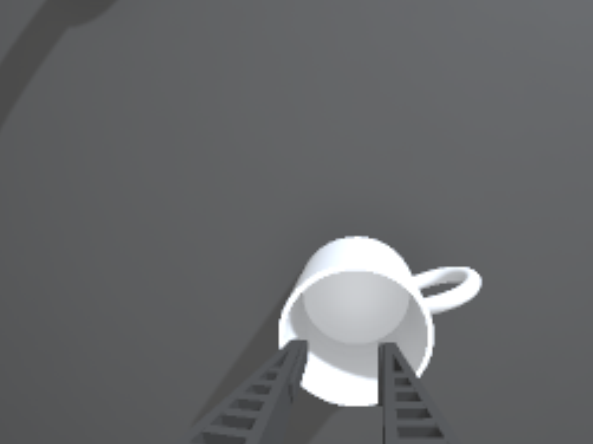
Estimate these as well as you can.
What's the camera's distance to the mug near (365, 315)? 292 mm
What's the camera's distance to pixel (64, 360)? 341 mm
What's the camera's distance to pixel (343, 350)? 283 mm
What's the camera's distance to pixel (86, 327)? 332 mm
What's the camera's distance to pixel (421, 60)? 269 mm
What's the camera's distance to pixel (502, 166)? 269 mm
